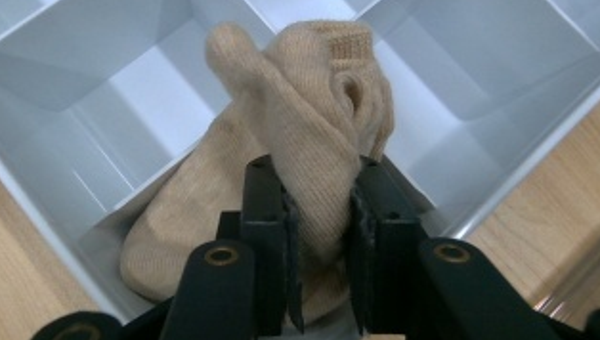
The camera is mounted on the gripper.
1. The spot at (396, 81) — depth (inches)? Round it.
Maybe 7 in.
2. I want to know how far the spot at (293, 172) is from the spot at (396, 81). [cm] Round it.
I'd say 12 cm.
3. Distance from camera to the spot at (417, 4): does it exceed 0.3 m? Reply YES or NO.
NO
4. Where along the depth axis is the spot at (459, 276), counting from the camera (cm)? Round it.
Looks like 6 cm.
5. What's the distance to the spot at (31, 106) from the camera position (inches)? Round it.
About 6 in from the camera.
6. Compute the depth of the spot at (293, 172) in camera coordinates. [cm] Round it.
That's 9 cm.
